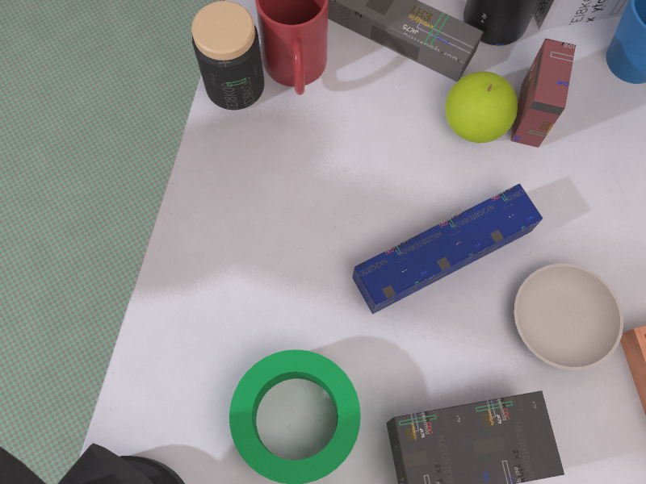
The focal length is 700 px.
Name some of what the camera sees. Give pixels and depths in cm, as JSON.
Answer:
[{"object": "box", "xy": [543, 93], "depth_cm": 67.3}, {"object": "mug", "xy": [293, 39], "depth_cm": 68.3}]

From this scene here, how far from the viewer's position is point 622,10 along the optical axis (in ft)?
2.603

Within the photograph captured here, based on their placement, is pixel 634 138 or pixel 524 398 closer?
pixel 524 398

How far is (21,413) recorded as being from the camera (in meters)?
1.498

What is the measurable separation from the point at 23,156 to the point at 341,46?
117.0cm

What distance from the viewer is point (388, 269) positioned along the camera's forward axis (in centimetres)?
66.3

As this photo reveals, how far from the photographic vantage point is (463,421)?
590 mm

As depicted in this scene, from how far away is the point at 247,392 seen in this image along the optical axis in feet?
2.030

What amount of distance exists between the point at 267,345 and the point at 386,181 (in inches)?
8.37

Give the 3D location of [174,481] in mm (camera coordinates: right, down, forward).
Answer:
(-129, 209, 609)

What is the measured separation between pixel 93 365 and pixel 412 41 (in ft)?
3.601

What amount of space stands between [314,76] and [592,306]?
37.7 centimetres

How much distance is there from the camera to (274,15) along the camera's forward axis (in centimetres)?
75.0

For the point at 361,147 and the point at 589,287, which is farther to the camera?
the point at 361,147

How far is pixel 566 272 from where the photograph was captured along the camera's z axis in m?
0.690

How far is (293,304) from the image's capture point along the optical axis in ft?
2.275

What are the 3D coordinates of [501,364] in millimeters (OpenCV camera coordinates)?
(173, 119, 676)

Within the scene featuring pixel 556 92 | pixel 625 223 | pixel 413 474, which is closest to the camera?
pixel 413 474
